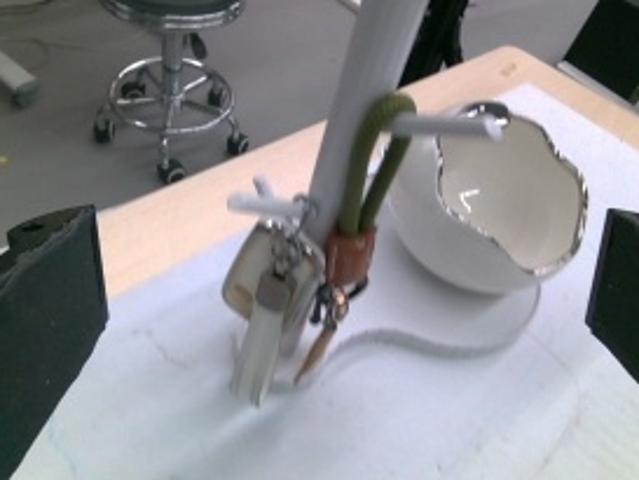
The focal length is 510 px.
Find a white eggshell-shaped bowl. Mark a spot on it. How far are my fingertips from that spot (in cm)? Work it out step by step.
Where the fingertips would meet: pixel (338, 232), depth ≈ 11.4 cm
White eggshell-shaped bowl: pixel (485, 195), depth ≈ 38.6 cm
Forward = object depth − fingertip depth = 38.6 − 11.4 = 27.2 cm
Right of the fingertips ≈ 13.5 cm
Down from the fingertips ≈ -1.0 cm
Straight-line distance = √(forward² + right² + down²) = √(27.2² + 13.5² + (-1.0)²) = 30.4 cm
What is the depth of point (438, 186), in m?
0.311
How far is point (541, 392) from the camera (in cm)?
33.5
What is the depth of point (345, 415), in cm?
30.2
